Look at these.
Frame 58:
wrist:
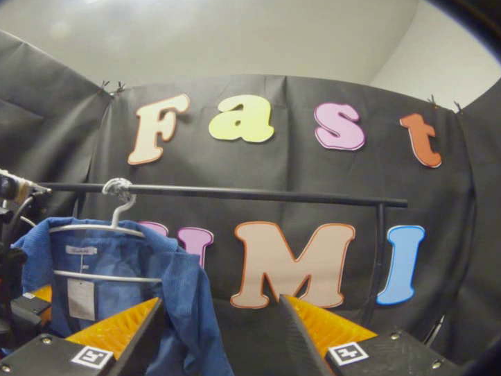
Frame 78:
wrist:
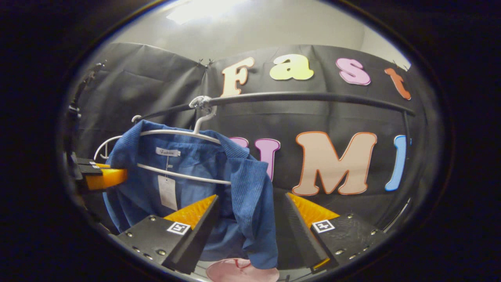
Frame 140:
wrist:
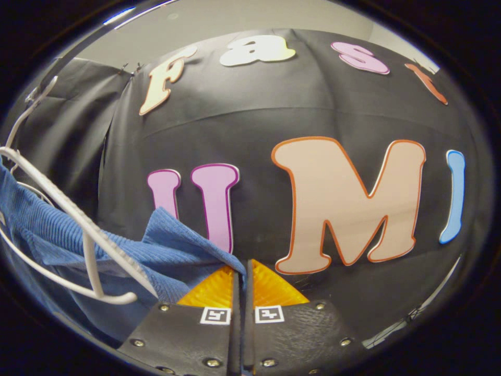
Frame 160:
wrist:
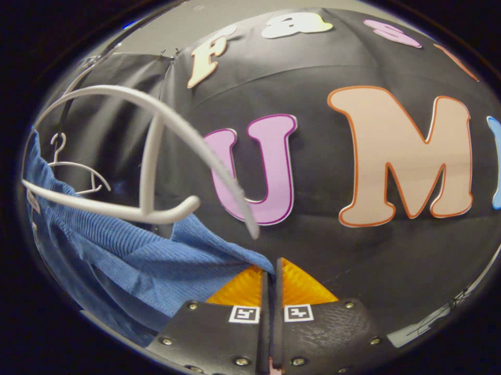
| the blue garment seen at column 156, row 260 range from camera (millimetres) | 118 |
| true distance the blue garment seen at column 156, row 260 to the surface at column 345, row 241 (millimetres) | 331 |
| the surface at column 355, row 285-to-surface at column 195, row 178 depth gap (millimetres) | 228 |
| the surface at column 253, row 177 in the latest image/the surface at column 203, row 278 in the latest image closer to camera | surface at column 203, row 278 in the latest image |
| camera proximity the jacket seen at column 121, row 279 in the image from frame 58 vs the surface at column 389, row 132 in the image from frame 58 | jacket seen at column 121, row 279 in the image from frame 58 |
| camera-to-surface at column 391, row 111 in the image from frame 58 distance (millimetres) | 812 |
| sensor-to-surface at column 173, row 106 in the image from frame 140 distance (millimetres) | 410 |
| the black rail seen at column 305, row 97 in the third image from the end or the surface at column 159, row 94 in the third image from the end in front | black rail seen at column 305, row 97 in the third image from the end |
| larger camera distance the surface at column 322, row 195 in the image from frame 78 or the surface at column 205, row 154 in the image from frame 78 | surface at column 322, row 195 in the image from frame 78 |
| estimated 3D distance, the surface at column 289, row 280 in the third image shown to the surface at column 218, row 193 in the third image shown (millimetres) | 264 |
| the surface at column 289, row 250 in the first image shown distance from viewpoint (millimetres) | 585 |
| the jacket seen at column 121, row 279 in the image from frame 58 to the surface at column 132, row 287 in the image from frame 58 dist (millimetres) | 22 |
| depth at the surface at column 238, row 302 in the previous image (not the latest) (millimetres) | 73 |
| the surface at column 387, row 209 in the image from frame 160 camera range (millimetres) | 221 |
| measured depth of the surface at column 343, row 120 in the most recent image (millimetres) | 241 |
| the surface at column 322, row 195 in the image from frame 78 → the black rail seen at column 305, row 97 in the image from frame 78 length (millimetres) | 451 |
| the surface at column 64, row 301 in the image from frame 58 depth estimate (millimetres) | 198 |
